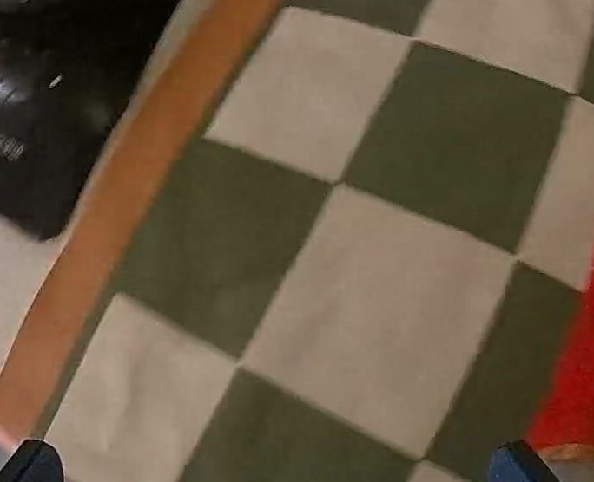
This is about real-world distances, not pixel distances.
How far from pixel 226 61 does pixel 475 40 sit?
4.47 inches

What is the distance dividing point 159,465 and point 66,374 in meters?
0.061

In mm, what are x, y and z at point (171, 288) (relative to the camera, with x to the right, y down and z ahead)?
(-52, 19, 214)

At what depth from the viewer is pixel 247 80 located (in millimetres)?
233

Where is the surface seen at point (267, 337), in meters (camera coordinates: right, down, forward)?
(-0.011, 0.036, 0.197)

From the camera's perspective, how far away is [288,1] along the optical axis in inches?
9.51

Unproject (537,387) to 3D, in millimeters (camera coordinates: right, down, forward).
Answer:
(84, 49, 165)

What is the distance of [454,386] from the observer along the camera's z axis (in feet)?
0.570

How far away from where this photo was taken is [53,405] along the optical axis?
0.210 meters

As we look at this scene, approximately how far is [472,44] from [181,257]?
0.155 meters

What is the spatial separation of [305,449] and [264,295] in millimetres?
61

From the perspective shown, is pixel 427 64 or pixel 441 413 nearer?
pixel 441 413

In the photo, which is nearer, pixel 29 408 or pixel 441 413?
pixel 441 413

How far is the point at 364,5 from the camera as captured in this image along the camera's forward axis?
9.05 inches

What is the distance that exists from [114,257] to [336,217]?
100 mm

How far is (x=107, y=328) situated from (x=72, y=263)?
0.127 feet

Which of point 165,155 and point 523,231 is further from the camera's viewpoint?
point 165,155

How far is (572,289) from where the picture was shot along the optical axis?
172 mm

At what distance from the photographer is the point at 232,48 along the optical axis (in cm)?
24.1

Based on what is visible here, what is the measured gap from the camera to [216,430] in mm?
189

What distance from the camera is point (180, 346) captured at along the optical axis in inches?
8.06
